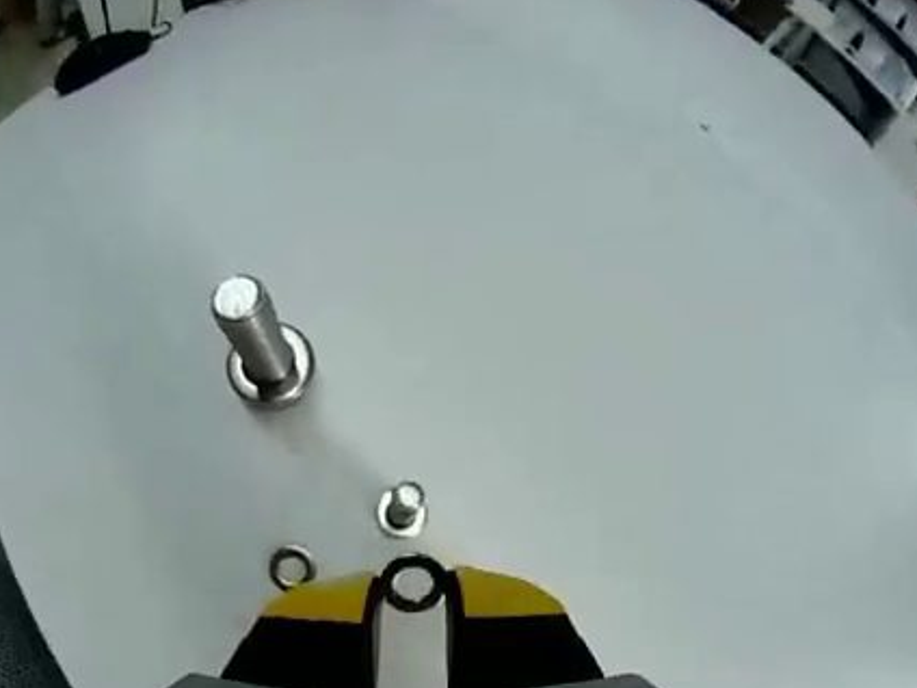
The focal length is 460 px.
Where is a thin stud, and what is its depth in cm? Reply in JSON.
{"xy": [403, 505], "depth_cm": 17.5}
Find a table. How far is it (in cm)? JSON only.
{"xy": [600, 219], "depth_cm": 24.3}
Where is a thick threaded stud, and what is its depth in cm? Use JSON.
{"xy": [251, 336], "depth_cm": 14.5}
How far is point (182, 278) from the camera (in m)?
0.22
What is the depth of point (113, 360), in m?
0.20
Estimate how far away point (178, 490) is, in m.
0.17
